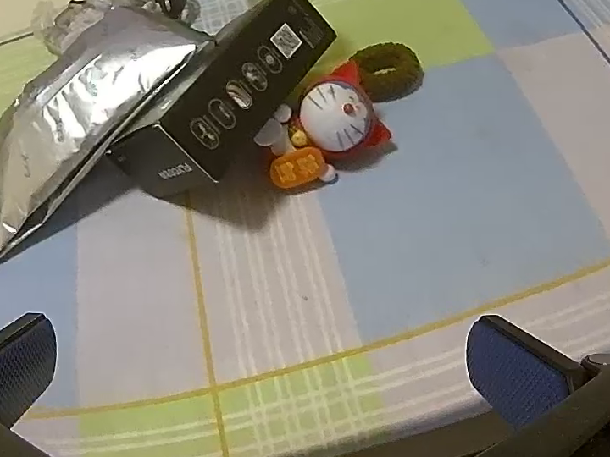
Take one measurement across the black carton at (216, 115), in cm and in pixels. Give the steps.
True size ≈ 14.5 cm
Endpoints: (144, 188), (318, 14)
Size in pixels = √((318 - 144)² + (188 - 14)²) = 246 px
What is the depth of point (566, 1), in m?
0.44
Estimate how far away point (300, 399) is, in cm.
29.0
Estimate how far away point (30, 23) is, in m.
0.54
